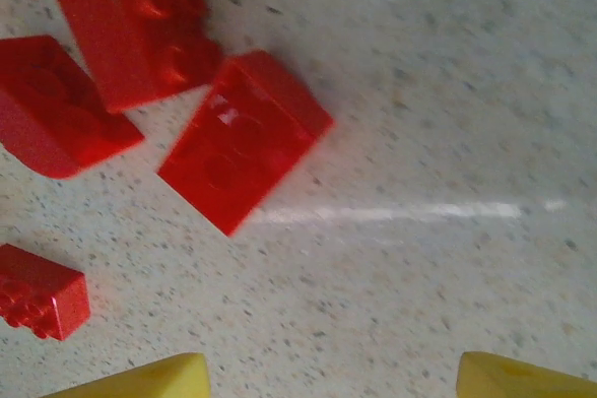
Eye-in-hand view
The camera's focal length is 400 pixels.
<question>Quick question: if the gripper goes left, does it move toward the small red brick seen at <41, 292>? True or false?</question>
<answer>true</answer>
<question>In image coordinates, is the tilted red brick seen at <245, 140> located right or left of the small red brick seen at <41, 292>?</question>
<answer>right</answer>
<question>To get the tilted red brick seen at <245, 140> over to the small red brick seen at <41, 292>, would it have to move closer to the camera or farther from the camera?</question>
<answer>farther</answer>
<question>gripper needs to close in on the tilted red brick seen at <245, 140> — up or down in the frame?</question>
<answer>up</answer>
